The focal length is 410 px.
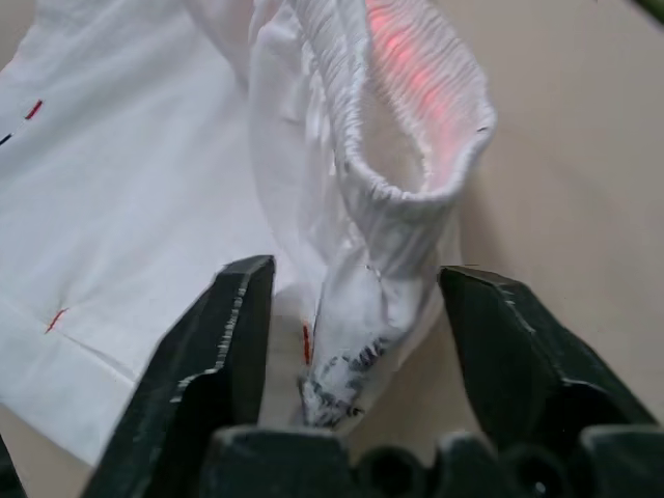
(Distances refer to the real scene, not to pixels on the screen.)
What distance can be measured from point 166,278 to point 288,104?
0.091 metres

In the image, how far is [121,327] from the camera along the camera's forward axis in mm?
165

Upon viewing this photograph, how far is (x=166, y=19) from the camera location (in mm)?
233

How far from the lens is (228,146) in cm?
20.2

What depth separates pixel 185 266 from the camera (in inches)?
6.90

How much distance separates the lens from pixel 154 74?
227 mm

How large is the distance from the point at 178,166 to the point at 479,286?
0.168 metres

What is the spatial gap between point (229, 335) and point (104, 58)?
0.236 metres

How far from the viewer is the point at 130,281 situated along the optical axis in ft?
0.577

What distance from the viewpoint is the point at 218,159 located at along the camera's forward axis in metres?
0.200

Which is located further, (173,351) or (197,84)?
(197,84)

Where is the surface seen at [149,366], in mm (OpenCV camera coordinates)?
(-26, 18, 61)

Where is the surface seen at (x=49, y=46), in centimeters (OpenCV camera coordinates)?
(-16.3, -11.9, 24.0)

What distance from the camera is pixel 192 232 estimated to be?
0.183 meters

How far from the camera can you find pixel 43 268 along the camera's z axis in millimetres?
184

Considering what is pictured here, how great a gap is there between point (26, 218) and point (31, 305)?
0.050 meters

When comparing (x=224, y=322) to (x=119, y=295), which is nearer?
(x=224, y=322)

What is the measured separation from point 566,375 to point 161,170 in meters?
0.193

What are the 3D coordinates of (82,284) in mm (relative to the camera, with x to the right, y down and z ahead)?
(-106, 17, 177)

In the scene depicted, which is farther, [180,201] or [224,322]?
[180,201]

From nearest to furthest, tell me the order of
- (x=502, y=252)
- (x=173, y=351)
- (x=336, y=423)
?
1. (x=173, y=351)
2. (x=336, y=423)
3. (x=502, y=252)

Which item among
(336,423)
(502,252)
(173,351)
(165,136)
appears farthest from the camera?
(165,136)

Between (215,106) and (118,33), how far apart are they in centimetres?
8.2
